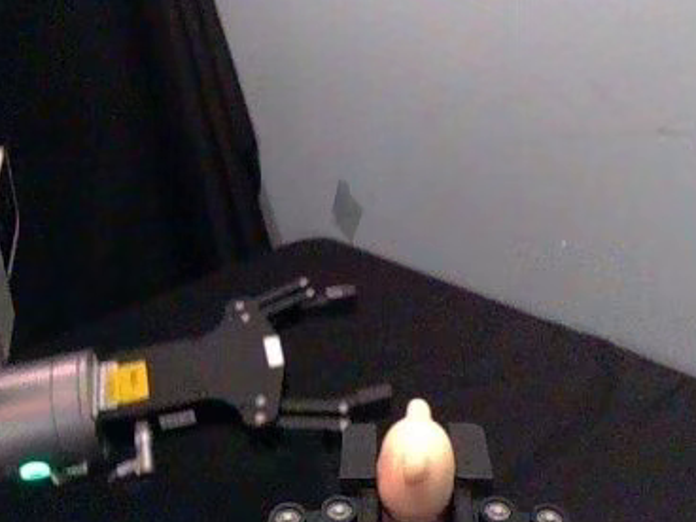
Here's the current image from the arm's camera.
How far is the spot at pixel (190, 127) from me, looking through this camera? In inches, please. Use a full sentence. The spot at pixel (190, 127) sits 38.4 inches from the camera.
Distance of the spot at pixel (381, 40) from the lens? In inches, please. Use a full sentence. The spot at pixel (381, 40) is at a depth of 27.2 inches.
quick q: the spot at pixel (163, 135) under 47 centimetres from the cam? no
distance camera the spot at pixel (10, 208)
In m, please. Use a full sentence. From where the picture was taken, the spot at pixel (10, 208) is about 0.314 metres away.
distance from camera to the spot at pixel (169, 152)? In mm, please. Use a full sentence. Along the camera's viewing axis, the spot at pixel (169, 152) is 1021 millimetres out.
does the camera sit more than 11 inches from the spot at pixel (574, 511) yes
